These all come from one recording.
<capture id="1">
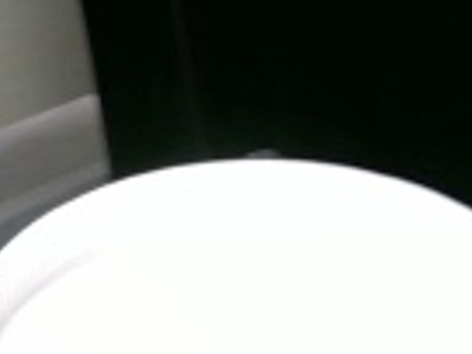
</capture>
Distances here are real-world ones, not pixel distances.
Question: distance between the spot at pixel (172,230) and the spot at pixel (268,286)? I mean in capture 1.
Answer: I'd say 0.016 m.

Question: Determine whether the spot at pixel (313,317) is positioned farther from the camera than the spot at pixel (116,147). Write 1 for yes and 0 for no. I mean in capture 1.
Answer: 0

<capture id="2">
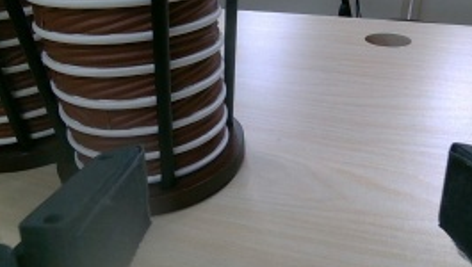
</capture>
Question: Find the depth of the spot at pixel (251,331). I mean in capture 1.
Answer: It's about 0.081 m away.

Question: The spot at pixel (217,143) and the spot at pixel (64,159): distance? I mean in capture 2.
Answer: They're about 0.088 m apart.

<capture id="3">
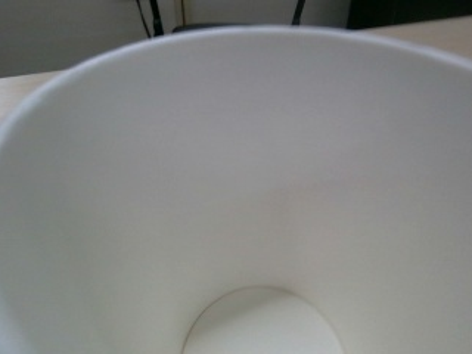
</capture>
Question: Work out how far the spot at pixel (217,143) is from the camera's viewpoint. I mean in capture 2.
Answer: The camera is 0.211 m from the spot at pixel (217,143).

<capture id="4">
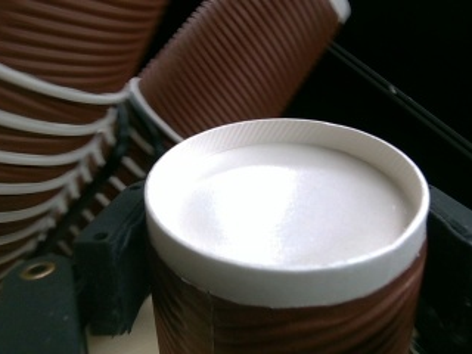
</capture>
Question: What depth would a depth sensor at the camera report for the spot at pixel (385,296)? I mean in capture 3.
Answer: The spot at pixel (385,296) sits about 0.093 m away.

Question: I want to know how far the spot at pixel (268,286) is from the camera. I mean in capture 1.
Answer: 0.087 m, roughly.

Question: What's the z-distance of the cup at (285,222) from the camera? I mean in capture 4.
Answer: 0.075 m.

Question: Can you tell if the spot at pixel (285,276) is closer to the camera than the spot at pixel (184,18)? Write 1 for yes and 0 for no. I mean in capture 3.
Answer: 1

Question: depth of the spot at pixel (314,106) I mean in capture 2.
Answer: The spot at pixel (314,106) sits about 0.289 m away.

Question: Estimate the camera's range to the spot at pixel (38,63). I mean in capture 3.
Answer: About 1.224 m.

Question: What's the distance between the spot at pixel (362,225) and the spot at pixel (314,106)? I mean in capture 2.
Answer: About 0.126 m apart.

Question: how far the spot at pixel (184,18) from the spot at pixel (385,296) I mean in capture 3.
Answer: Just about 1.457 m.

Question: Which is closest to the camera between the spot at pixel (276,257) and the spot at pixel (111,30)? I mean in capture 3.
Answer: The spot at pixel (276,257) is closest.

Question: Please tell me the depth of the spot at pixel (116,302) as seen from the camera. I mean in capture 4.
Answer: Approximately 0.071 m.

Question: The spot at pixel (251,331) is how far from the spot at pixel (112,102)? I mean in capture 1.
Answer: They're about 1.489 m apart.

